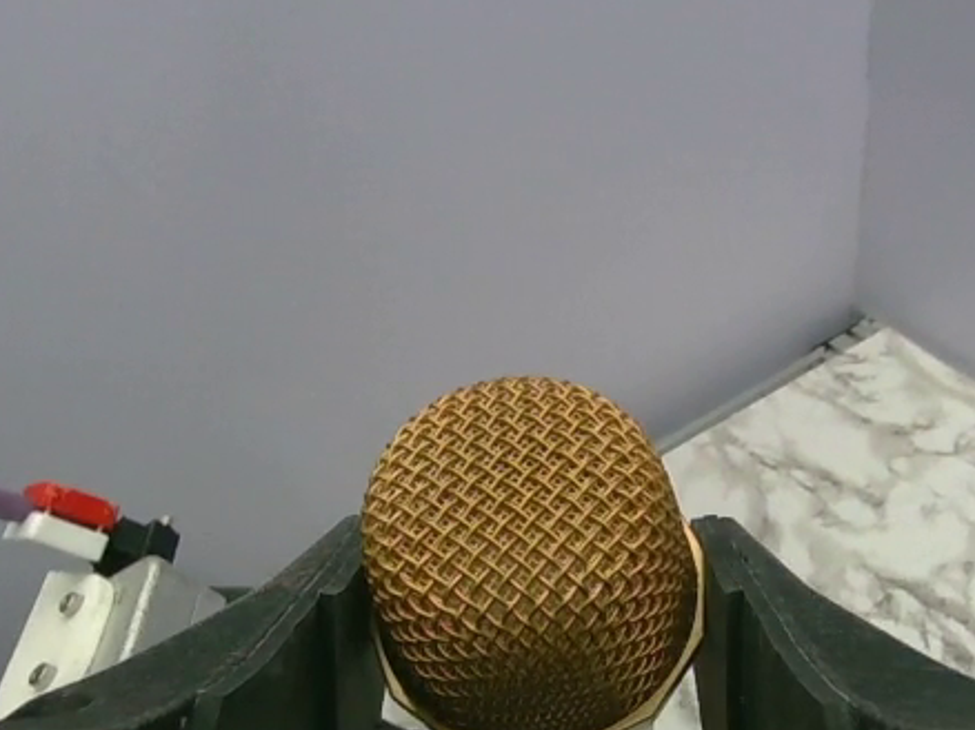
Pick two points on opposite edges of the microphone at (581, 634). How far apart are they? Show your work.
Real size ≈ 4.3 cm
Endpoints: (376, 634), (700, 634)
Size in pixels = 700 − 376 = 324 px
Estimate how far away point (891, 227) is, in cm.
82.4
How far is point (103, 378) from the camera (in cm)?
55.5
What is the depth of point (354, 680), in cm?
11.8
